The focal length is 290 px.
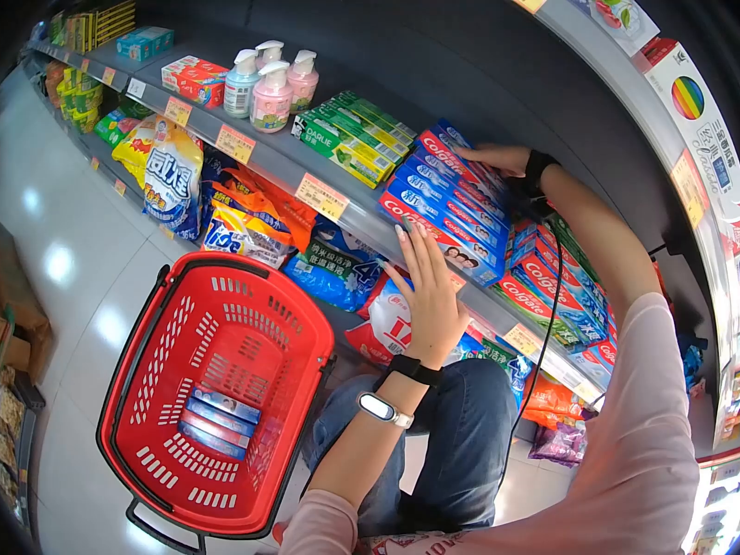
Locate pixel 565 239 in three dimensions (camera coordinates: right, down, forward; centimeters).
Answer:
(29.4, -6.1, 35.2)

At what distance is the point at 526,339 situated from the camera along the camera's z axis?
1.264ft

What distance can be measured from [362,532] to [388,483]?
0.277 feet

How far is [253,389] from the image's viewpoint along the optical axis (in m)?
0.652

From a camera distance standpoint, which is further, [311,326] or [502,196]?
[311,326]

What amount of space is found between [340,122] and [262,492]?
0.557 meters

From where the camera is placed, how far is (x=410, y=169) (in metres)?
0.348

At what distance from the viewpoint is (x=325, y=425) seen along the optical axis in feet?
1.151

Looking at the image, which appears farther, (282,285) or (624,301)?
(282,285)

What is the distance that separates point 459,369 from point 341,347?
34.7cm

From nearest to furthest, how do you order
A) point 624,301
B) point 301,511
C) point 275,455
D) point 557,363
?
point 624,301 → point 301,511 → point 275,455 → point 557,363

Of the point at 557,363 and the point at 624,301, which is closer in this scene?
the point at 624,301

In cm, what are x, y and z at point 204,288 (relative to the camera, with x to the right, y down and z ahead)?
(-31.2, 1.8, 47.1)

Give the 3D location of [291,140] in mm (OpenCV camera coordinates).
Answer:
(-108, -186, 344)

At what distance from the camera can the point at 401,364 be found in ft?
1.052

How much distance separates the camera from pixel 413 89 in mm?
505

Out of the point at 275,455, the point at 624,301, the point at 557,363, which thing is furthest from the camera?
the point at 557,363

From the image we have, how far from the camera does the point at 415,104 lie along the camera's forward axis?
0.514 m

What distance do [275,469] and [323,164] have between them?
450 mm

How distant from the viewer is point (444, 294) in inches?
13.08

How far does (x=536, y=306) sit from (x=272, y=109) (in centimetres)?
43.8

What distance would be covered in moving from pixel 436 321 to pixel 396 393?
98 mm

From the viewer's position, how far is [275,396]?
1.892 feet
